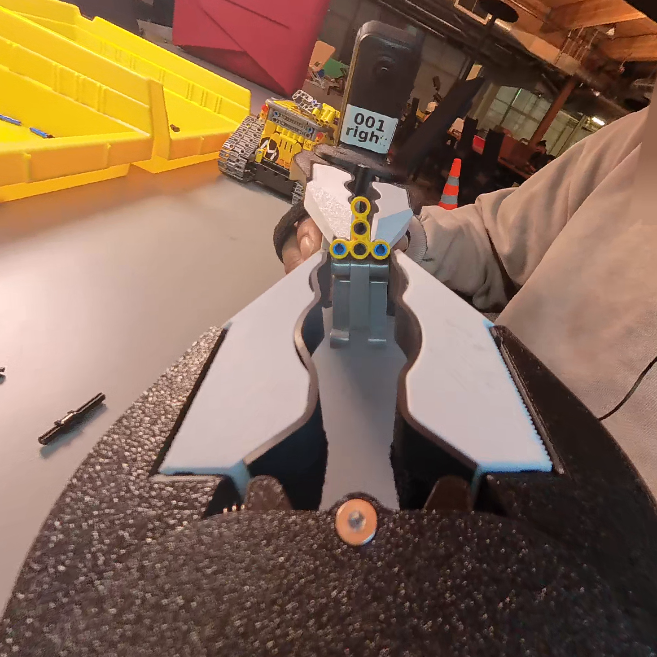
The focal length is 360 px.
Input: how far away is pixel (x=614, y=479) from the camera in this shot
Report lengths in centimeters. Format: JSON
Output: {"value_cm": 6.0}
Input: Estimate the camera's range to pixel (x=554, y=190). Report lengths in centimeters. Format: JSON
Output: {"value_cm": 33.0}
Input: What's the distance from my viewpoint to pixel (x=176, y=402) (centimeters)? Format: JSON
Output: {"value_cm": 8.0}
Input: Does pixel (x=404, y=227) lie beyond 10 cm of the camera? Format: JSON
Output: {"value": true}
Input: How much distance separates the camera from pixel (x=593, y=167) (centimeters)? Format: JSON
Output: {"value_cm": 29.1}
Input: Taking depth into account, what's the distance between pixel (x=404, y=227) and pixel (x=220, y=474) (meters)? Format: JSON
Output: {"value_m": 0.162}
